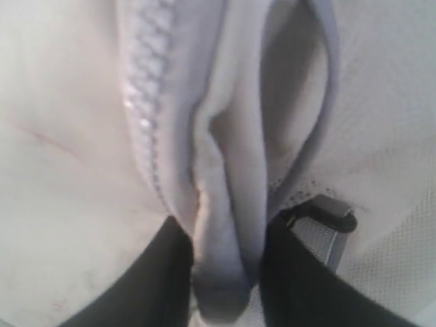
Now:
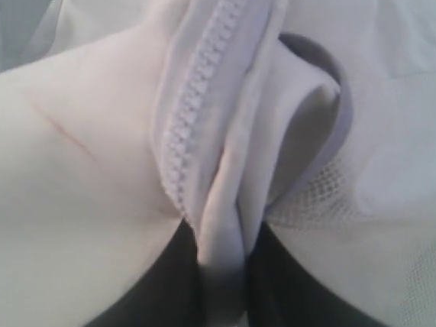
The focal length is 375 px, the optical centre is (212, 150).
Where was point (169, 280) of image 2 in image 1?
on the gripper
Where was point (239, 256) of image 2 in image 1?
moved
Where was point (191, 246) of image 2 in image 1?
on the gripper
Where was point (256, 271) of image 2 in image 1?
on the gripper
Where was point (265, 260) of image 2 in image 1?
on the gripper
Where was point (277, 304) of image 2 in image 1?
on the gripper
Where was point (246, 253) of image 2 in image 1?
on the gripper
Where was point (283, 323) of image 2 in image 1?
on the gripper
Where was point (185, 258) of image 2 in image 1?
on the gripper
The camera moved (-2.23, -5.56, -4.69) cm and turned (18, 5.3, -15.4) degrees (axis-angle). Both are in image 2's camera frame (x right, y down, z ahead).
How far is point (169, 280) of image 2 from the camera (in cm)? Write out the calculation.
Match in image 1: it moves with the camera, so can't triangulate
Estimated depth ≈ 8.1 cm
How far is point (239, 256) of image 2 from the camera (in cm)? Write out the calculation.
Match in image 1: it moved, so can't triangulate
Estimated depth ≈ 10.1 cm
